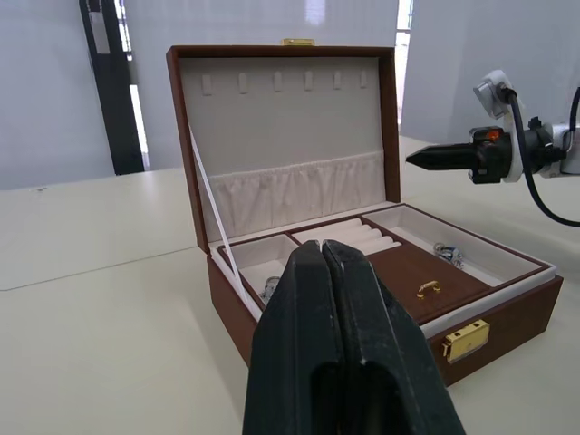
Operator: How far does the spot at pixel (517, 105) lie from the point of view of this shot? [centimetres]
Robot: ~34.8 centimetres
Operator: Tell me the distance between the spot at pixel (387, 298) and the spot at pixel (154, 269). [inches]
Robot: ~14.4 inches
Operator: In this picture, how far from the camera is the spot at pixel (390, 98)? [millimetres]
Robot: ~378 millimetres
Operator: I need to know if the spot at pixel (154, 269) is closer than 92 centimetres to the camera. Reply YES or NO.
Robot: YES
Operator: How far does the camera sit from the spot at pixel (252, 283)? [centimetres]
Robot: ~28.8 centimetres
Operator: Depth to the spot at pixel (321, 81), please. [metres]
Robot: ~0.352 metres
